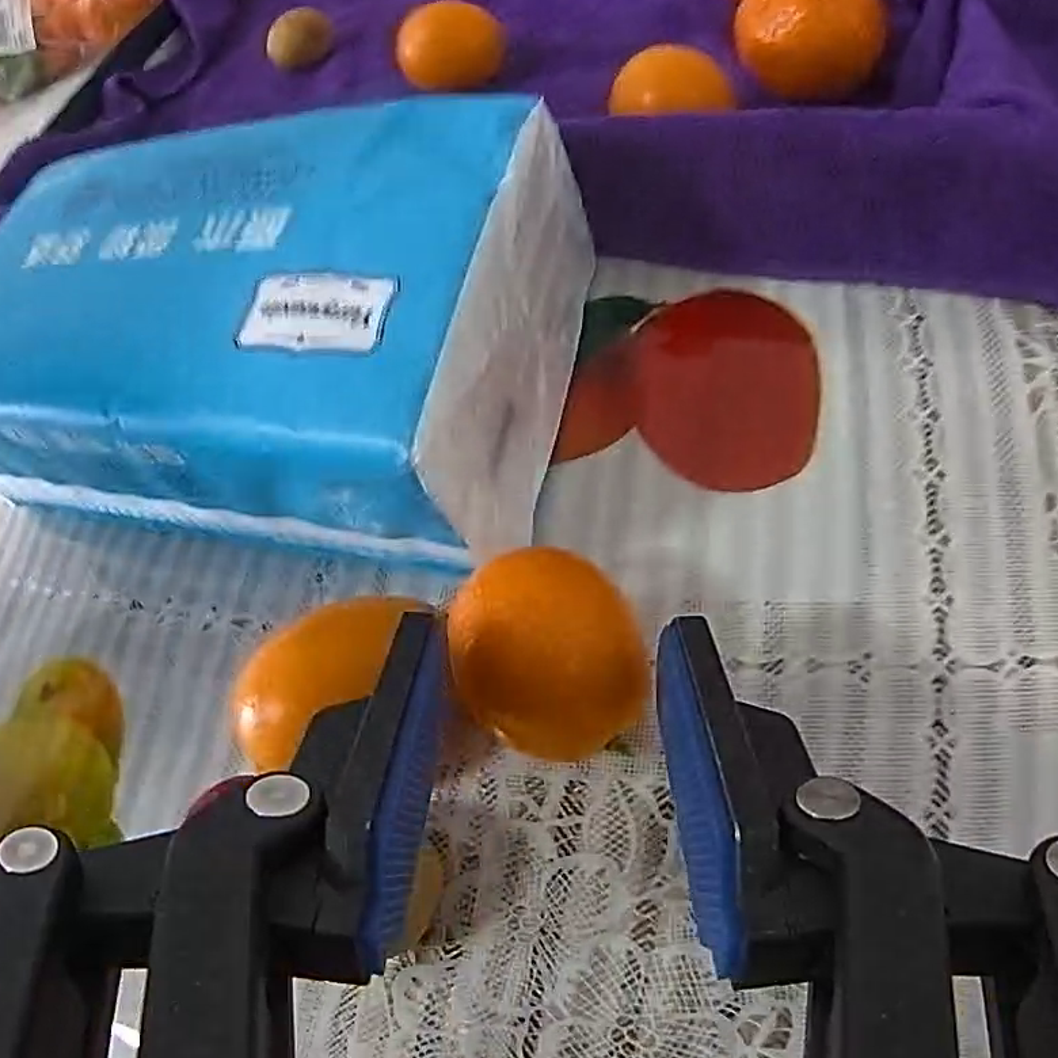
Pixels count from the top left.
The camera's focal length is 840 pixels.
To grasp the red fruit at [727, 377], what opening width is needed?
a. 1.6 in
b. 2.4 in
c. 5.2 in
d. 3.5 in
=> a
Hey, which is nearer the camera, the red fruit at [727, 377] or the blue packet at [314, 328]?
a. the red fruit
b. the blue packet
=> b
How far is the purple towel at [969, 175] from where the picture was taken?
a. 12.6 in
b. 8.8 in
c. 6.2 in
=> c
